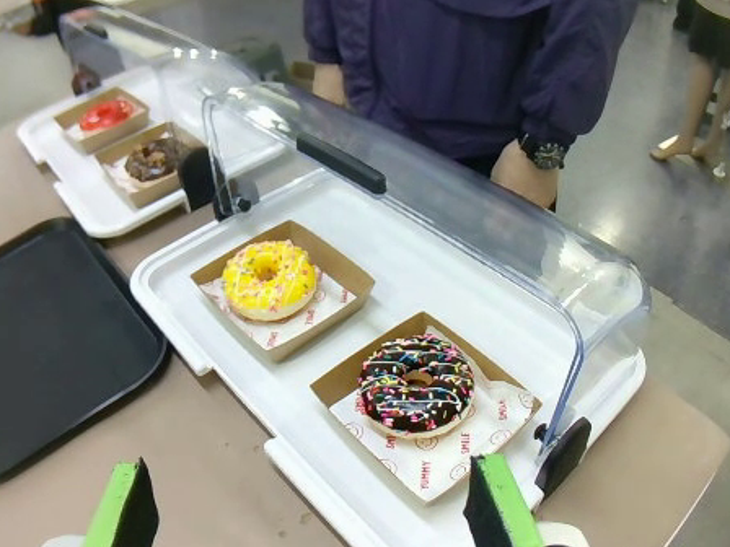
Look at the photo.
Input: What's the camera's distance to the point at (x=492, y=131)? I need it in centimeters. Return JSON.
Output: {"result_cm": 78.5}
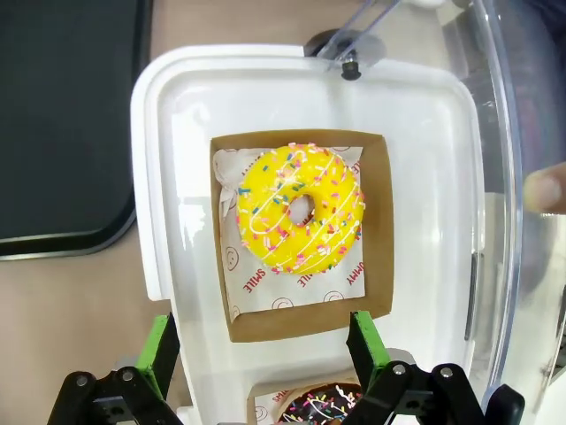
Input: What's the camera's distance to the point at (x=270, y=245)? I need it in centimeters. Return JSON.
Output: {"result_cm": 21.0}
